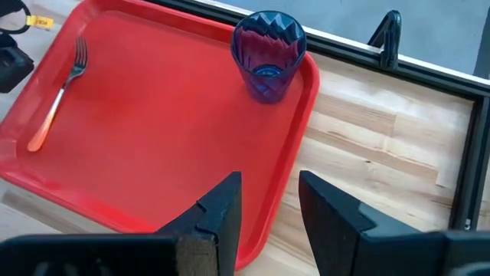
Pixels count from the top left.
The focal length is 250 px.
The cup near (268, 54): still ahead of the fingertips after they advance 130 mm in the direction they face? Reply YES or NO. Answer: YES
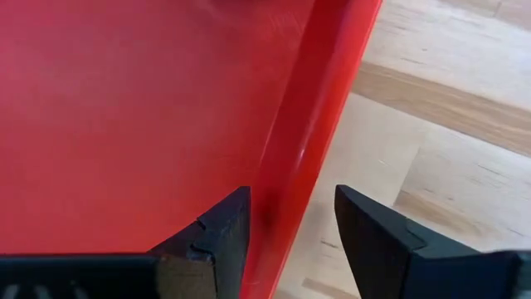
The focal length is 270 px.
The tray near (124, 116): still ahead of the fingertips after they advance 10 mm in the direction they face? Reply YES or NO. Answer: YES
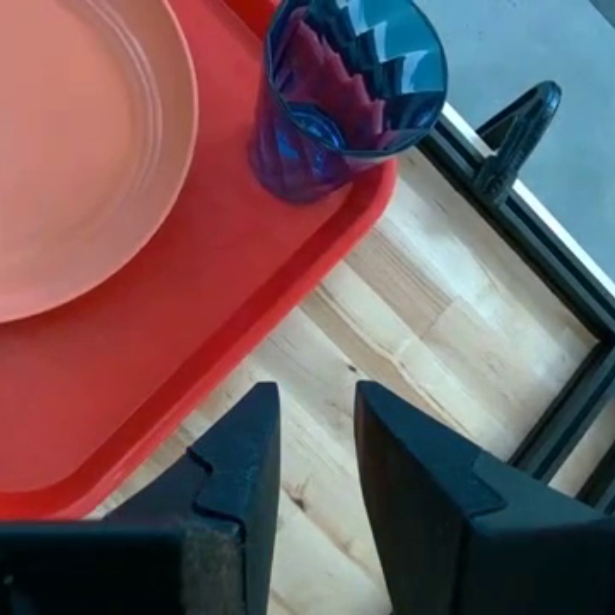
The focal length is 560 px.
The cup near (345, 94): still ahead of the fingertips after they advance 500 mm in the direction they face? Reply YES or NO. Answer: NO
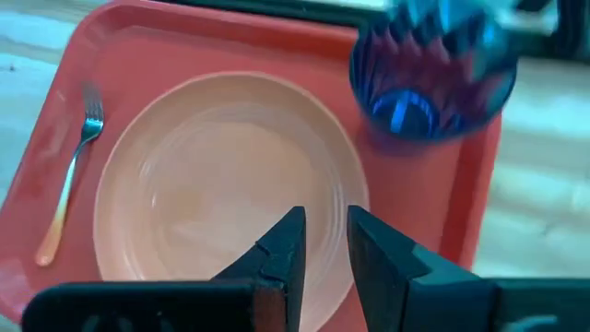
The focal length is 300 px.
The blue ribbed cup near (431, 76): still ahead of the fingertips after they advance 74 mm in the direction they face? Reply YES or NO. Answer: YES
